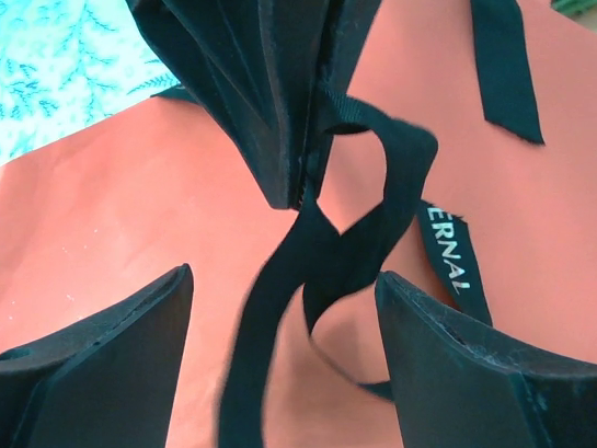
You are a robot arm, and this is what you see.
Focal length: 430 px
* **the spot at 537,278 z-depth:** 194 mm
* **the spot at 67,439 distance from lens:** 66 mm
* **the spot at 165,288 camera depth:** 121 mm
